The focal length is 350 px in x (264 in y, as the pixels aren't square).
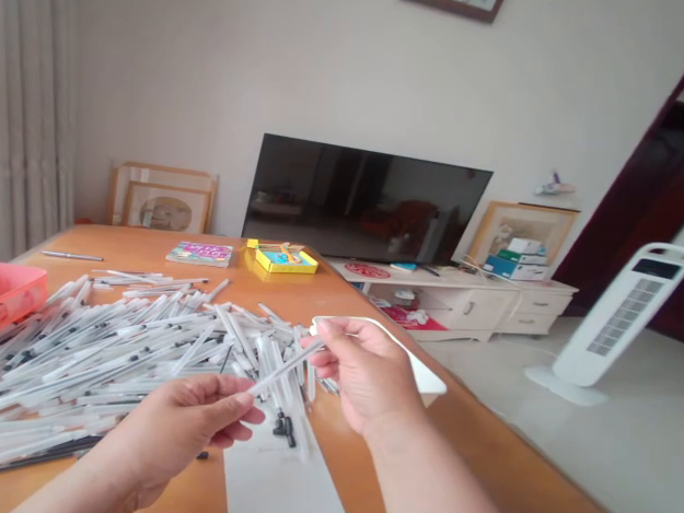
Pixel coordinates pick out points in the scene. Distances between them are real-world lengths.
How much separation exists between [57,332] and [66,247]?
0.50 meters

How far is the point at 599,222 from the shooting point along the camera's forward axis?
3.33m

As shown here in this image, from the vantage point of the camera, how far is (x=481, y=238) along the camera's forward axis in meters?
2.69

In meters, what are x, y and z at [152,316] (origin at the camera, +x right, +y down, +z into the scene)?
(-0.319, 0.137, 0.540)

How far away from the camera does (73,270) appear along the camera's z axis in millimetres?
665

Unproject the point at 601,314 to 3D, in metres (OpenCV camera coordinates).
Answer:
(1.251, 0.383, 2.096)

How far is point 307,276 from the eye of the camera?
3.133 ft

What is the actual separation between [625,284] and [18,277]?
2367 mm

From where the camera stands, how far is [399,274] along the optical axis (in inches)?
81.85

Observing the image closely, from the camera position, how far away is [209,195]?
1.70 metres

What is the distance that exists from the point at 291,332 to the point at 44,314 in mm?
398

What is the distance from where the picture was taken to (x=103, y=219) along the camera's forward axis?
1.66 m

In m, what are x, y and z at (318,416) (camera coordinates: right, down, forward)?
(-0.031, 0.256, 0.434)

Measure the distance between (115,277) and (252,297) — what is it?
304 mm

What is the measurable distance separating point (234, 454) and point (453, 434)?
0.28 m

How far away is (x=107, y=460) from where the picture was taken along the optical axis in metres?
0.20

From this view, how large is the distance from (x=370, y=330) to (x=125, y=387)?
293mm

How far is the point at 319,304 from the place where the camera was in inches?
30.61
